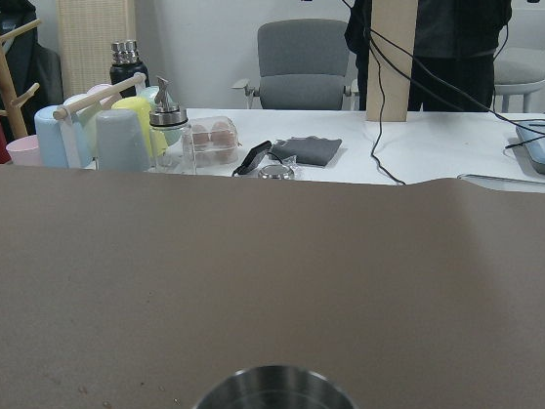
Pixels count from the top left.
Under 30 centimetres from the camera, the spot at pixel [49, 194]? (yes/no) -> No
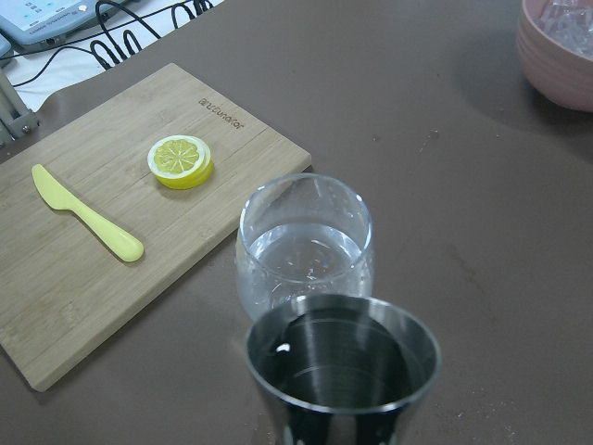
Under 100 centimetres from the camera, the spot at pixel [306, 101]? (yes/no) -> Yes
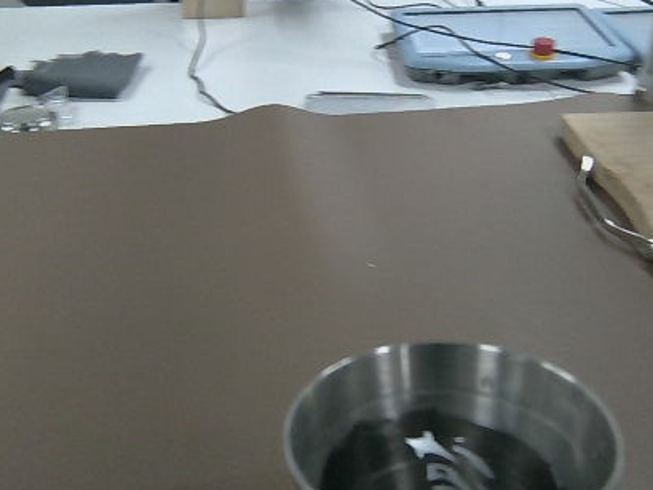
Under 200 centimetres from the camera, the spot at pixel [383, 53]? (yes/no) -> Yes
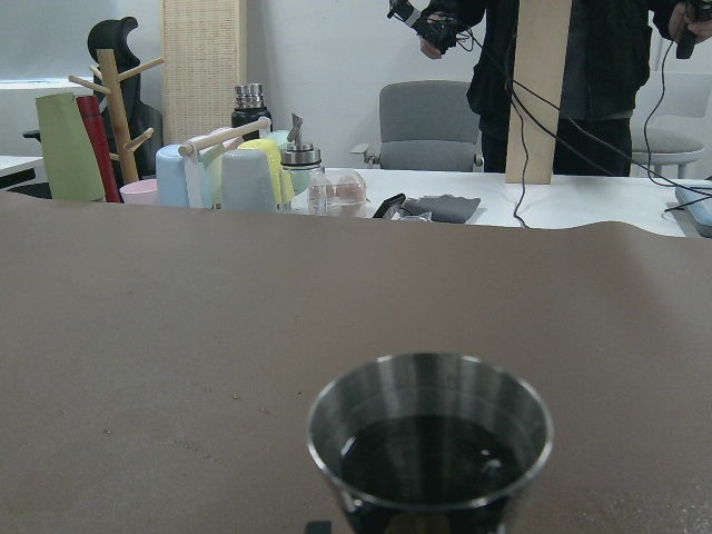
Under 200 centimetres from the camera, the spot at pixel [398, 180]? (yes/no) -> Yes
